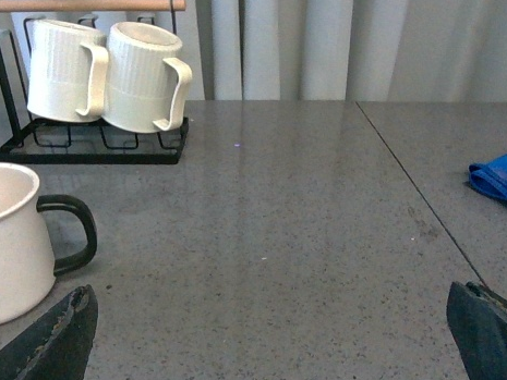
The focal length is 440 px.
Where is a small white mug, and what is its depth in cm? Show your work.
Pixel: (69, 54)
Edges: (65, 121), (71, 23)
Size in the image = √((71 - 65)² + (121 - 23)²) = 98 px
True size ≈ 10.1 cm
Distance = focal length · true size / size in the image = 440 · 10.1 / 98 = 45.3 cm
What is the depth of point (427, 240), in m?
0.382
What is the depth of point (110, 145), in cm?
56.1
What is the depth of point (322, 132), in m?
0.605
